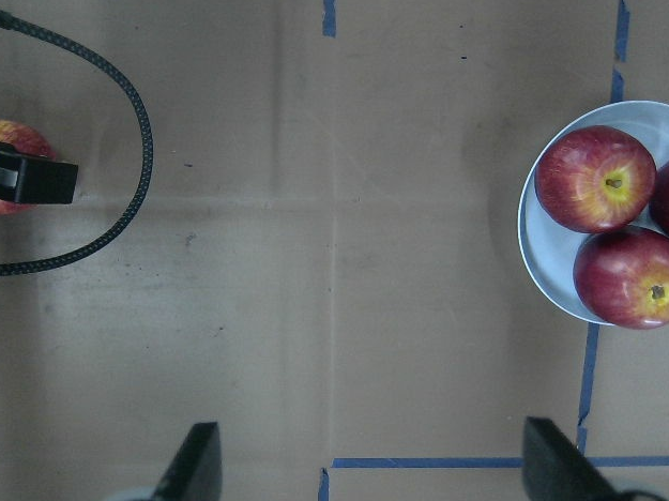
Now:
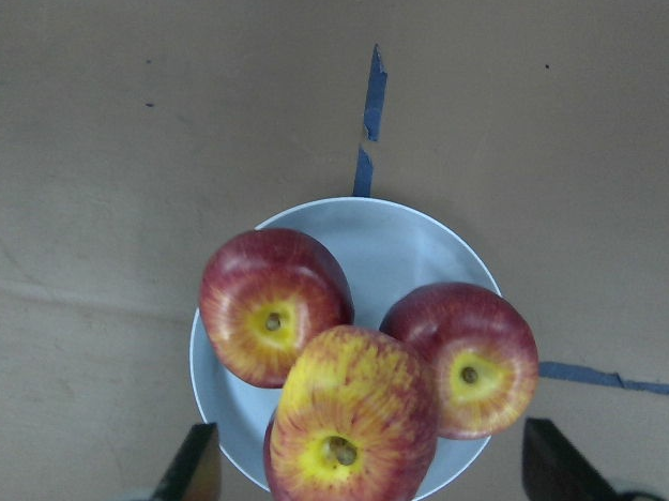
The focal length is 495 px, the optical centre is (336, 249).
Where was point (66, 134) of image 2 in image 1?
[405, 86]
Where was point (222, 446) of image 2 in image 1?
[542, 291]
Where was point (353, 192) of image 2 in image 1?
[613, 100]
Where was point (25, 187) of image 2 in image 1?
[377, 129]
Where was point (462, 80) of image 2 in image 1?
out of view
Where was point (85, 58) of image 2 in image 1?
[415, 28]
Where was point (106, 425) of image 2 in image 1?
[444, 294]
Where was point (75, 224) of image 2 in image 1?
[415, 151]
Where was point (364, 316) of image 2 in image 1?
hidden
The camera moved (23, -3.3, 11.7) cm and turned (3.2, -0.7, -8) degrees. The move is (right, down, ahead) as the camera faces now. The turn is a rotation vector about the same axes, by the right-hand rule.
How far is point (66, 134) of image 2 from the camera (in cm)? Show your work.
Match in image 1: (405, 86)
Lens distortion: small
Without the rotation = (405, 86) rotated by (-3.2, 0.7, 8) degrees = (430, 127)
Parallax in x = 430 - 66 = 364 px
Pixels from centre = 430 - 336 = 94 px
Depth = (focal length · move right - pixels from centre · move ahead) / parallax = (495 · 23 - 94 · 11.7) / 364 = (11385 - 1099.8) / 364 = 10285.2 / 364 = 28.3 cm
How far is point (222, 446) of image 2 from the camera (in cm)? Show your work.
Match in image 1: (542, 291)
Lens distortion: small
Without the rotation = (542, 291) rotated by (-3.2, 0.7, 8) degrees = (541, 348)
Parallax in x = 541 - 222 = 319 px
Pixels from centre = 541 - 336 = 205 px
Depth = (focal length · move right - pixels from centre · move ahead) / parallax = (495 · 23 - 205 · 11.7) / 319 = (11385 - 2398.5) / 319 = 8986.5 / 319 = 28.2 cm
